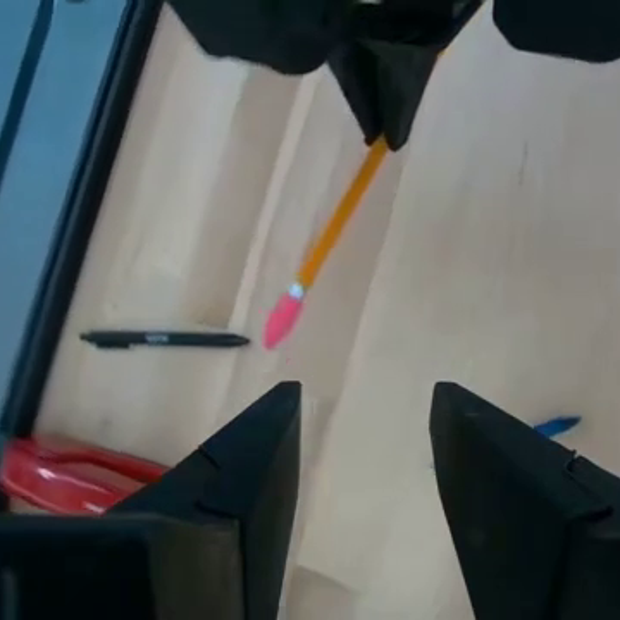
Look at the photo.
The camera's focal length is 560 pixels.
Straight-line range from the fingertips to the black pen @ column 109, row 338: 36.4 cm.
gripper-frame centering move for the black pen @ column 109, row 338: 17.3 cm left, 10.8 cm down.
